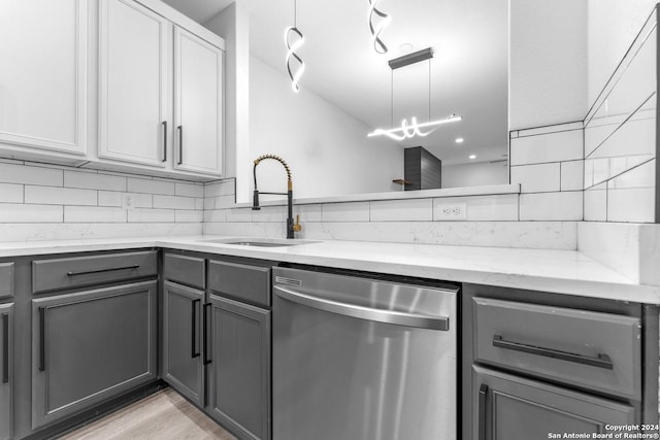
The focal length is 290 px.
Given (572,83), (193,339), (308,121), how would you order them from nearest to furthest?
1. (572,83)
2. (193,339)
3. (308,121)

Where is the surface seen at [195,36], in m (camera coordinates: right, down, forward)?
(-0.98, -1.33, 2.12)

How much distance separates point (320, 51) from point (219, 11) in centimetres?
99

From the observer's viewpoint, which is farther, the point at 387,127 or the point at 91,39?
the point at 387,127

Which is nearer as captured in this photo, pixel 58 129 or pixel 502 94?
pixel 58 129

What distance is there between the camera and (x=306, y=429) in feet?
3.31

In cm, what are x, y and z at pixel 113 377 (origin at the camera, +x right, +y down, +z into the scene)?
(-110, 81, 149)

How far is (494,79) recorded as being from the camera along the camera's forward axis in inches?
146

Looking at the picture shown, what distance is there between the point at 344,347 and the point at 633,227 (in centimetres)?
75

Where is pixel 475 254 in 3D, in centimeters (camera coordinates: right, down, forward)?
(51, 12, 103)

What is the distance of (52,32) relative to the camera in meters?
1.50

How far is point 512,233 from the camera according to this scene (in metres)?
1.23

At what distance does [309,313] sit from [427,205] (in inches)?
31.2

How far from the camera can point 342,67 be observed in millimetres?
3307

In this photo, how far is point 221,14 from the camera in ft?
7.83

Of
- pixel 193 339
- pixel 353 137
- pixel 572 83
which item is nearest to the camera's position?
pixel 572 83

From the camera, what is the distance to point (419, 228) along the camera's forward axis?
1.45m

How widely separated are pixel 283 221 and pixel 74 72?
4.56ft

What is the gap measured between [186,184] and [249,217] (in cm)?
71

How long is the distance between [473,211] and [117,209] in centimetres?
226

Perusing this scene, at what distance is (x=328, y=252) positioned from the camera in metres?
1.07

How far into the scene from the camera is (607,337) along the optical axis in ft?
1.81

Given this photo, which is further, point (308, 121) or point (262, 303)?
point (308, 121)
